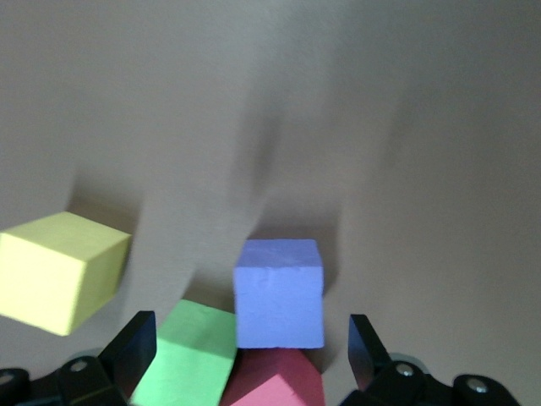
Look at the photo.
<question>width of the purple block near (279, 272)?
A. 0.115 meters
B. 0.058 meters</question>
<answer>B</answer>
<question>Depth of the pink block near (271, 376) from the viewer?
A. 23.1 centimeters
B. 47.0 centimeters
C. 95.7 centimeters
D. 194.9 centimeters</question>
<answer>A</answer>
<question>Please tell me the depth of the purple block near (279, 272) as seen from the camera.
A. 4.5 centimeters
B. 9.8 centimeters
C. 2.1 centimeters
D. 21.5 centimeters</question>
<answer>D</answer>
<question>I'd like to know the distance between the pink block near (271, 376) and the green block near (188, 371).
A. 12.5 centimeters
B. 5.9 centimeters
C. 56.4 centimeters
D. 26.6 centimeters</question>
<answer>B</answer>
